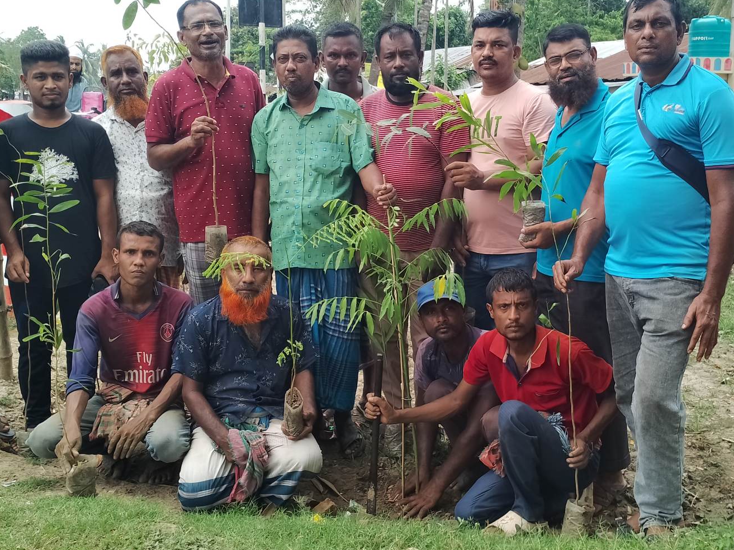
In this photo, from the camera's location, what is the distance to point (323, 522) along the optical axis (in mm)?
3645

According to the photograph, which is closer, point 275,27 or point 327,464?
point 327,464

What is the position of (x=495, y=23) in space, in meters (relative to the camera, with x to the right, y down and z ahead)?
(0.64, -1.24, 4.26)

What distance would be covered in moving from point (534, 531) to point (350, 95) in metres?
2.75

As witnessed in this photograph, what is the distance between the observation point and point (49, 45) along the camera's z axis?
4.75 meters

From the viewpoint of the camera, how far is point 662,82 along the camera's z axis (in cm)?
338

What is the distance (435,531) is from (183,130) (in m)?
2.46

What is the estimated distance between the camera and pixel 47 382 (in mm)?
5068

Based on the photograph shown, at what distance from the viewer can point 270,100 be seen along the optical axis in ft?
16.0

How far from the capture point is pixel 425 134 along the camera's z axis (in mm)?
3665

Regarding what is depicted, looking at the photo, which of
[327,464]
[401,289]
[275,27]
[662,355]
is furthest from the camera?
[275,27]

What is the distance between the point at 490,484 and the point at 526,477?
22cm

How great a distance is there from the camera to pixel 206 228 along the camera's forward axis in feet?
14.2

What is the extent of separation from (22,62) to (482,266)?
104 inches

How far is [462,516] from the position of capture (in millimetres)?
3964

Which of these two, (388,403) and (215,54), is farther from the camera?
(215,54)

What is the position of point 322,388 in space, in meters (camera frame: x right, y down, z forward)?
(-0.23, 0.61, 4.69)

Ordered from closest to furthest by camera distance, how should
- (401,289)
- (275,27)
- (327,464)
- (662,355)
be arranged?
(662,355), (401,289), (327,464), (275,27)

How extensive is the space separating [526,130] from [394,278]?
1.12 meters

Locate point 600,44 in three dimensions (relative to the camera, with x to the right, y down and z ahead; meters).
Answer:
(6.17, -6.10, 22.68)

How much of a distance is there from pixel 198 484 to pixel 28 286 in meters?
1.65

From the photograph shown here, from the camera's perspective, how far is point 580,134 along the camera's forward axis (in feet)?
13.4

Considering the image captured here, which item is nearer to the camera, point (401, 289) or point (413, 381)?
point (401, 289)
